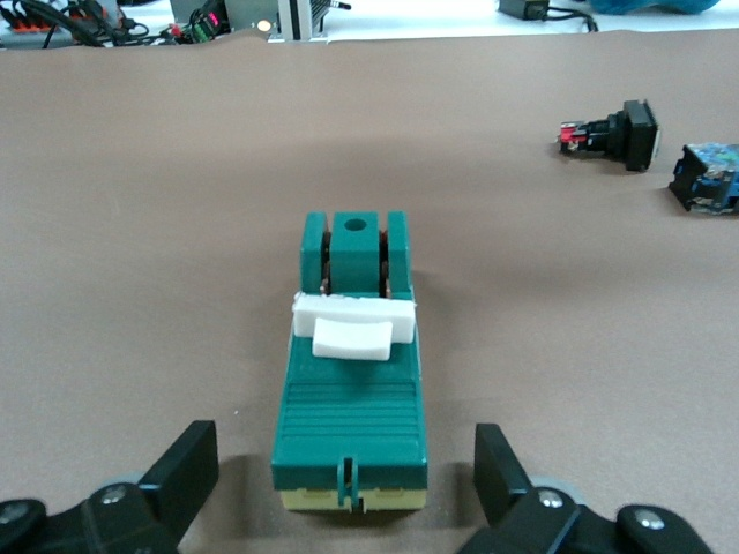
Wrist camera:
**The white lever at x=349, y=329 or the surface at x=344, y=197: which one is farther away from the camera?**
the surface at x=344, y=197

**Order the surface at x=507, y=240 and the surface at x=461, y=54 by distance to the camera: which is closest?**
the surface at x=507, y=240

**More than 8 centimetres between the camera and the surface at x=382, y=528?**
yep

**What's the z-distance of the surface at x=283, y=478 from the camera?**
12.8 centimetres

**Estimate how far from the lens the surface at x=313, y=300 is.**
15.7 centimetres

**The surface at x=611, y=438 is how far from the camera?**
16.0 centimetres

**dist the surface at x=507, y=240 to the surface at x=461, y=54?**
40.3 centimetres

